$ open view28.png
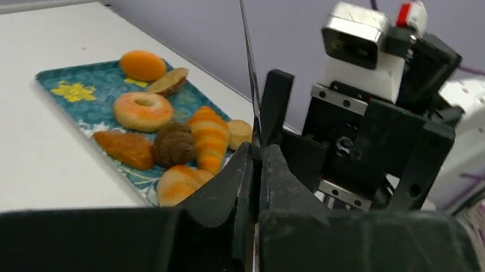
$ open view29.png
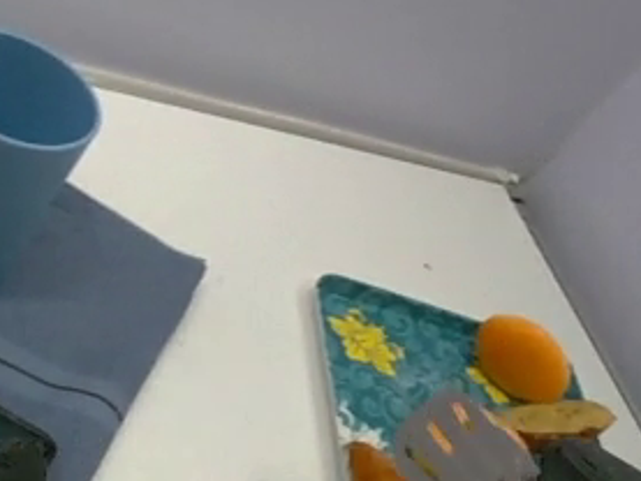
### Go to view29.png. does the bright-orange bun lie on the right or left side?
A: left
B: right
B

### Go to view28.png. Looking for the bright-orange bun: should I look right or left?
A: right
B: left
B

